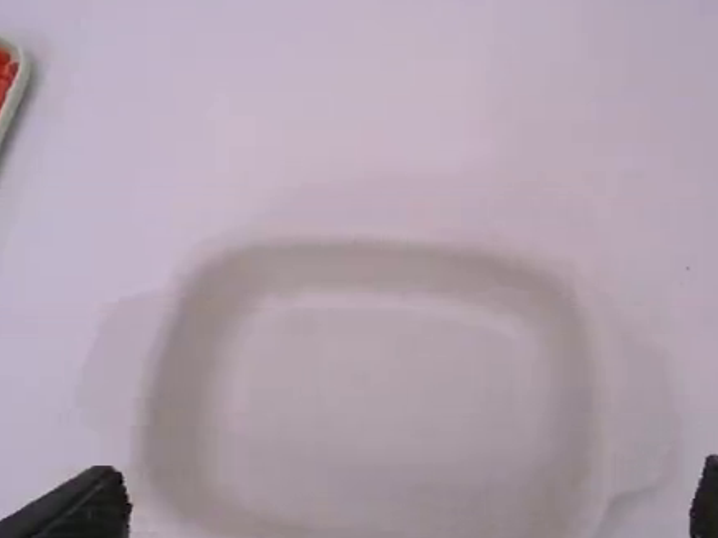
left or right of the gripper, the white dish @ (376, 412)?

Left

How far ahead of your fingertips is the white dish @ (376, 412), counting only the way the gripper faces?

Around 16.3 cm

